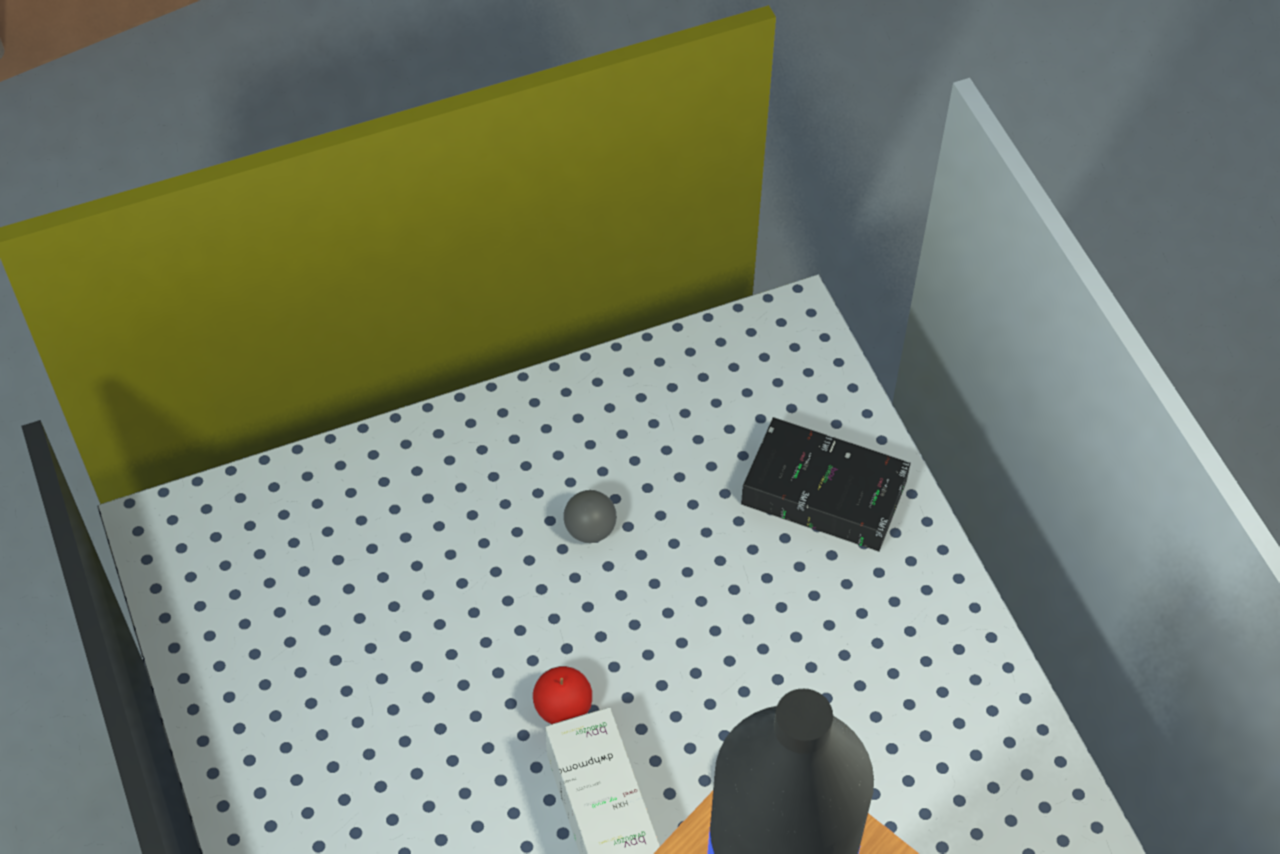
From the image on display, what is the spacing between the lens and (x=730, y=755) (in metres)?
1.13

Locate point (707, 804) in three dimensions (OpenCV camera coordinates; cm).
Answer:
(4.5, 25.2, 137.7)

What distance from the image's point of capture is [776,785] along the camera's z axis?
1096 mm

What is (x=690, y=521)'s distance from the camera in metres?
2.22

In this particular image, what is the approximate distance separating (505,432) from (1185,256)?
1380 millimetres

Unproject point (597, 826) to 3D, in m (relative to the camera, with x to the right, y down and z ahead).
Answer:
(-0.040, 0.378, 1.955)

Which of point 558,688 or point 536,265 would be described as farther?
point 536,265

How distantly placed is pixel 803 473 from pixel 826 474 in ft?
0.08

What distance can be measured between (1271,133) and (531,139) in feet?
5.08

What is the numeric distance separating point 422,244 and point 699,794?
73.4 centimetres

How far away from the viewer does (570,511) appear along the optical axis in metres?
2.17

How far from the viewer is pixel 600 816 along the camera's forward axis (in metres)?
1.96

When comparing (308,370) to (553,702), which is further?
(308,370)

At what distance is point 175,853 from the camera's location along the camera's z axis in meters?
1.97

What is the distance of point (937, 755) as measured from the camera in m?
2.07

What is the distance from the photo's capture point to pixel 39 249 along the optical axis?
2151 mm

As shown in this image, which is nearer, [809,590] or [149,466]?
[809,590]

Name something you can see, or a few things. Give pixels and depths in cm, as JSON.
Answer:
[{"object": "bottle", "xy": [791, 782], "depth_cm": 109.1}]
